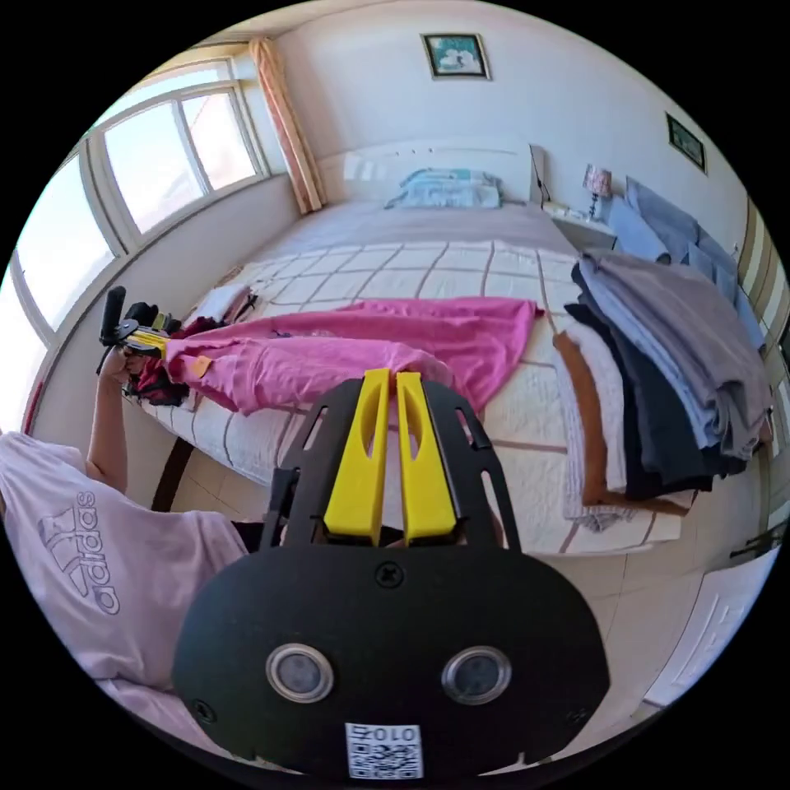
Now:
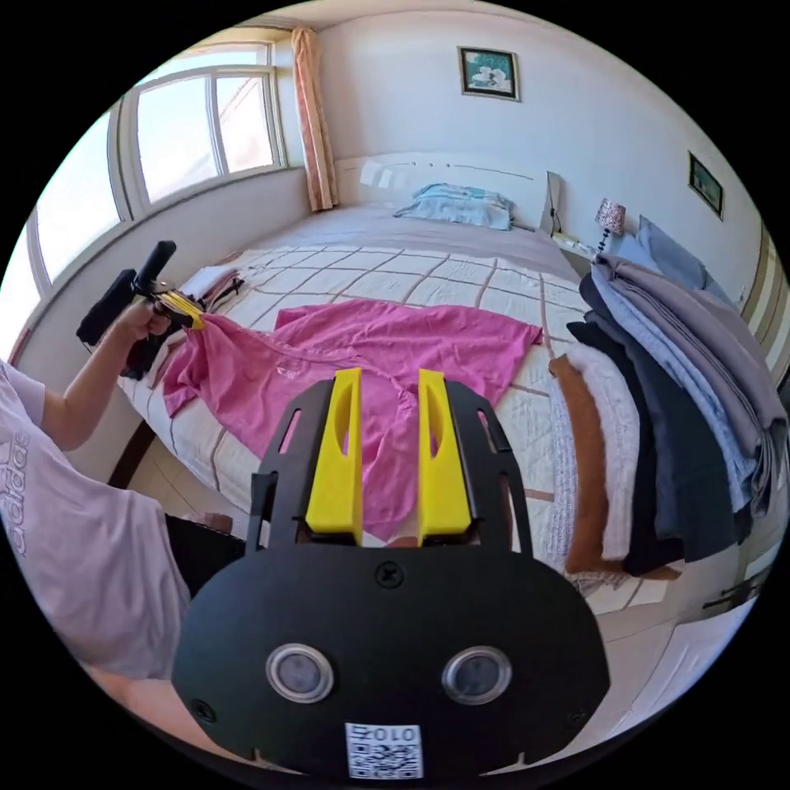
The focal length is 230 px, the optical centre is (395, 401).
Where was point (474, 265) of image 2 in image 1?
[473, 251]
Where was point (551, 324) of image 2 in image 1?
[552, 301]
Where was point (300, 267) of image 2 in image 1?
[310, 275]
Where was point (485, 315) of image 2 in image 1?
[491, 301]
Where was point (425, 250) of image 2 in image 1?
[423, 241]
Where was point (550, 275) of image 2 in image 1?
[545, 250]
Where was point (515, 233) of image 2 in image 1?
[506, 209]
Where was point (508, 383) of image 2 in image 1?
[518, 360]
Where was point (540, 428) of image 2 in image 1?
[550, 395]
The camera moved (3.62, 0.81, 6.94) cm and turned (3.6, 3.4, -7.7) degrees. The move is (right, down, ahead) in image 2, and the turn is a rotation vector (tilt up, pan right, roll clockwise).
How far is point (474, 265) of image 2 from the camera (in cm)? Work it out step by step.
Match in image 1: (473, 251)
Lens distortion: too large to triangulate
Estimated depth ≈ 68.2 cm
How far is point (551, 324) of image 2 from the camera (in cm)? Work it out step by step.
Match in image 1: (552, 301)
Lens distortion: too large to triangulate
Estimated depth ≈ 47.3 cm
